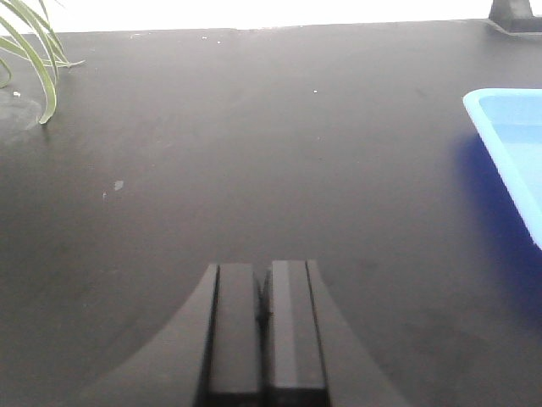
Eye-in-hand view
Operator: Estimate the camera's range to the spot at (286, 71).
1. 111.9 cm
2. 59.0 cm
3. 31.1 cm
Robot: 2. 59.0 cm
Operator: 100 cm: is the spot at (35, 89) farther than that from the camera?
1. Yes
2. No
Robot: 2. No
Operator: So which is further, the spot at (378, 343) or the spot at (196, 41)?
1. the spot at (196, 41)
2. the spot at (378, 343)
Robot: 1. the spot at (196, 41)
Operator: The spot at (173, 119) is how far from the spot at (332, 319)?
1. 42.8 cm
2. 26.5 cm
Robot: 1. 42.8 cm
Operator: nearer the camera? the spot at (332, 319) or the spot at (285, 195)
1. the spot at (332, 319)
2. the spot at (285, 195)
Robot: 1. the spot at (332, 319)
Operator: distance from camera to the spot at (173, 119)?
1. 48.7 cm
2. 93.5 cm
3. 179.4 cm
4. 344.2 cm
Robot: 1. 48.7 cm
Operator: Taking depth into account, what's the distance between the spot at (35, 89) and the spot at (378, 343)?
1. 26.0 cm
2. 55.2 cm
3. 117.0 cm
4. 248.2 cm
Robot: 2. 55.2 cm
